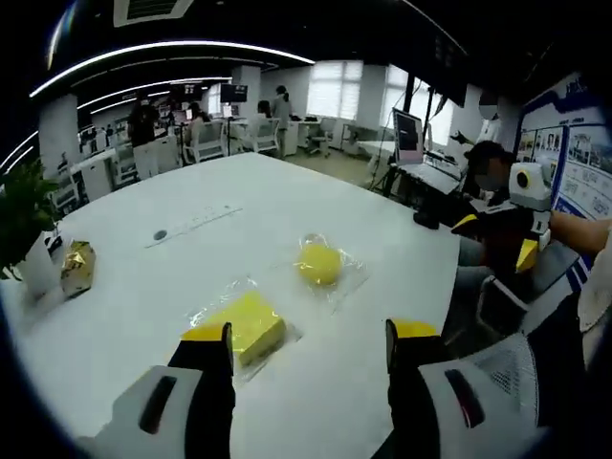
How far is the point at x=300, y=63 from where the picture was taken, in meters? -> The depth is 4.49 meters.
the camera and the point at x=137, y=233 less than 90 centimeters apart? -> Yep.
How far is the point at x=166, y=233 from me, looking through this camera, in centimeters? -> 42 centimeters from the camera.
